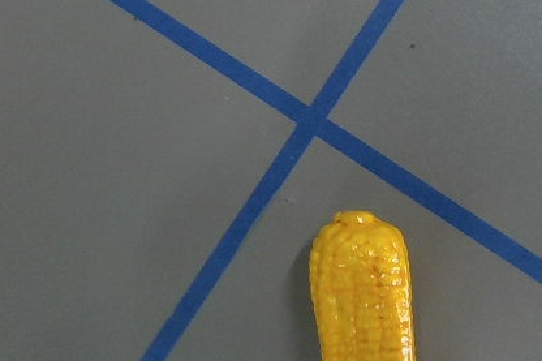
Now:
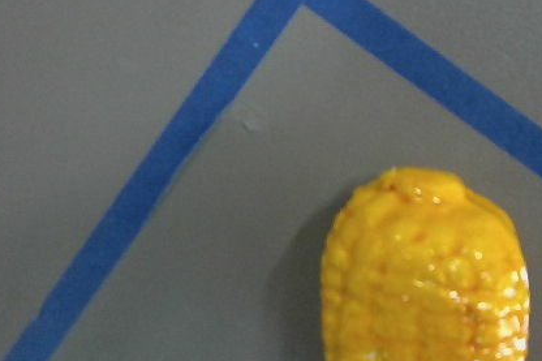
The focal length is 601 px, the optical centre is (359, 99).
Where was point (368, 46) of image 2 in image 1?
[349, 155]
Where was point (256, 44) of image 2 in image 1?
[291, 157]
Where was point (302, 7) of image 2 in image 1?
[315, 137]
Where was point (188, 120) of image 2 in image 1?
[257, 199]
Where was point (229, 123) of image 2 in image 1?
[279, 199]
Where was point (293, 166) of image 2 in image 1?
[313, 221]
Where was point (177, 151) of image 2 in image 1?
[251, 216]
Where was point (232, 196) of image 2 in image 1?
[280, 239]
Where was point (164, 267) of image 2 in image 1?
[244, 282]
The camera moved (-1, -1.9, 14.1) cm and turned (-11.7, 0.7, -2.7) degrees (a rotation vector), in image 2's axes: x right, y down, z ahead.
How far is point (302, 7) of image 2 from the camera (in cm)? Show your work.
Match in image 1: (315, 137)
Lens distortion: small
Corrected for the turn = (315, 137) rotated by (11.7, -0.7, 2.7) degrees = (308, 11)
Disparity in x = 308 - 302 = 6 px, too small to triangulate
Estimated depth ≈ 14.9 cm
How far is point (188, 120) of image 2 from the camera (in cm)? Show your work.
Match in image 1: (257, 199)
Lens distortion: small
Corrected for the turn = (257, 199) rotated by (11.7, -0.7, 2.7) degrees = (249, 70)
Disparity in x = 249 - 188 = 61 px
Pixels from centre = 249 - 359 = -110 px
Depth = (focal length * move right - pixels from centre * move ahead) / disparity = (601 * (-1) - (-110) * 14.1) / 61 = (-601 - (-1551)) / 61 = 950 / 61 = 15.6 cm
